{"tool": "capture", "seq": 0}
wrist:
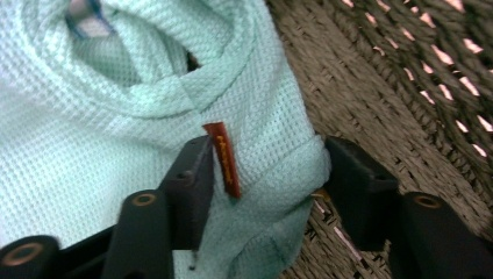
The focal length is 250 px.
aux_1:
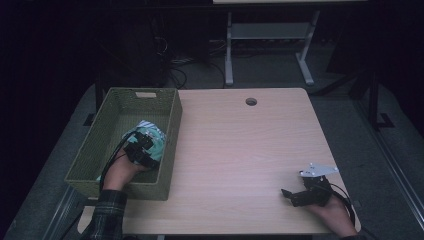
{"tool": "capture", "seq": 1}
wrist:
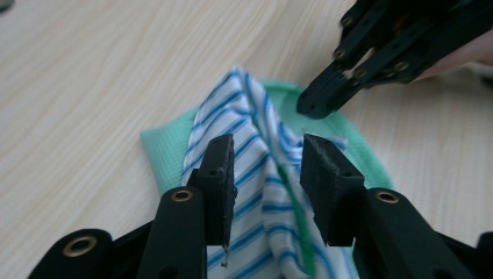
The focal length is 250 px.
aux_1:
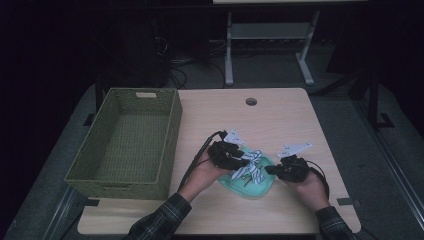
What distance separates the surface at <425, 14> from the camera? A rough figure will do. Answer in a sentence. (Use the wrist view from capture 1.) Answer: Relative to the camera, the surface at <425, 14> sits at a depth of 6 inches.
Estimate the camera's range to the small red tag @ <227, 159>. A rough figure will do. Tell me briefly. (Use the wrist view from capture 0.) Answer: The small red tag @ <227, 159> sits 4 inches from the camera.
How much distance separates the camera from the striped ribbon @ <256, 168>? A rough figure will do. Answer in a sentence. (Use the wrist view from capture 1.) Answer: The distance between the camera and the striped ribbon @ <256, 168> comes out to 6 inches.
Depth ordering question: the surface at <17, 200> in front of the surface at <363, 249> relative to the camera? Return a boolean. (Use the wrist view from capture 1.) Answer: false
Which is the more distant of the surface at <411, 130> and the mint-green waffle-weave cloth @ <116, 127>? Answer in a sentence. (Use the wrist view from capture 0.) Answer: Of the surface at <411, 130> and the mint-green waffle-weave cloth @ <116, 127>, the more distant from the viewpoint is the surface at <411, 130>.
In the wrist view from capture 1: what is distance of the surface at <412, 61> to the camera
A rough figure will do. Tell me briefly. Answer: The depth of the surface at <412, 61> is 6 inches.
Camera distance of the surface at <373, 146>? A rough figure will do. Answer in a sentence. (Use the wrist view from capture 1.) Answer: The camera is separated from the surface at <373, 146> by 8 inches.
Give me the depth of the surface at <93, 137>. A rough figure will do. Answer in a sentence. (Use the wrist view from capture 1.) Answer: The distance between the camera and the surface at <93, 137> comes out to 8 inches.
